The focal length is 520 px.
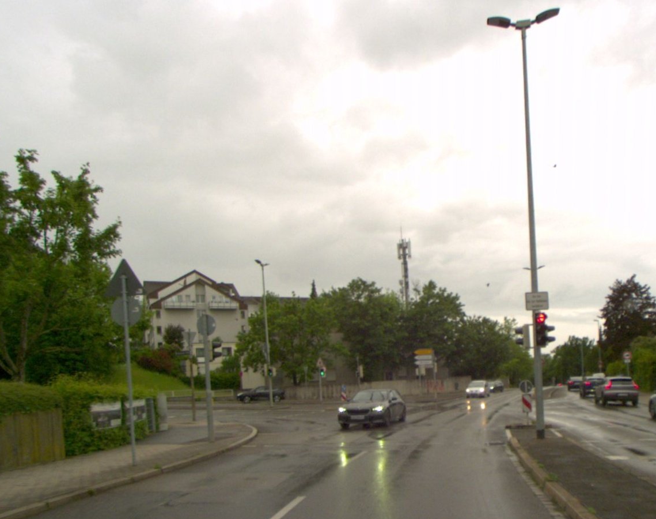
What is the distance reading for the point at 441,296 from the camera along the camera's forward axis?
62944 mm

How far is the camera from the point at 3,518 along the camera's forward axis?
22.6 ft

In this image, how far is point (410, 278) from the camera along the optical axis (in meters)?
76.2

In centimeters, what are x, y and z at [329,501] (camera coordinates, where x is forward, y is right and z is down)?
(716, 1, 347)

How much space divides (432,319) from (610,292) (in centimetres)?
3086

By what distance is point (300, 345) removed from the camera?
55368 millimetres

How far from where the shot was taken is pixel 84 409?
13.5 meters

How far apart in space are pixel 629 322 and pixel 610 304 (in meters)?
3.77

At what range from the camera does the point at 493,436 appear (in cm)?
1439

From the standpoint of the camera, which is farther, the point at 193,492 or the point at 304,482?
the point at 304,482

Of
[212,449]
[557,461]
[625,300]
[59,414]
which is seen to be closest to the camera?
[557,461]

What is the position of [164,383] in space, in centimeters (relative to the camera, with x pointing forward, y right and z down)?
(6665, -1989, 1533)

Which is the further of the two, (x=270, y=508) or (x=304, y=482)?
(x=304, y=482)

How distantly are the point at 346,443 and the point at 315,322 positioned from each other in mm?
43329

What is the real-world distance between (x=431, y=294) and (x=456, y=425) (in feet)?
150

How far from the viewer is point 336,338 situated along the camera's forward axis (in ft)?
218

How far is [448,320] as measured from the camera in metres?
62.4

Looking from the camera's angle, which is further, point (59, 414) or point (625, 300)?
point (625, 300)

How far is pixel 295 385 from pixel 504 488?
1901 inches

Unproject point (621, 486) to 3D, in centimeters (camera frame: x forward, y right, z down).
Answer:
(650, 420, 312)

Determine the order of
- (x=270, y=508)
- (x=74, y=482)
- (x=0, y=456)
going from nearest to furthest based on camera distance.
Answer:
1. (x=270, y=508)
2. (x=74, y=482)
3. (x=0, y=456)

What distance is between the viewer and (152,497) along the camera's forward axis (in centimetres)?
821

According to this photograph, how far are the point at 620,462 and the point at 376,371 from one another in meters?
50.2
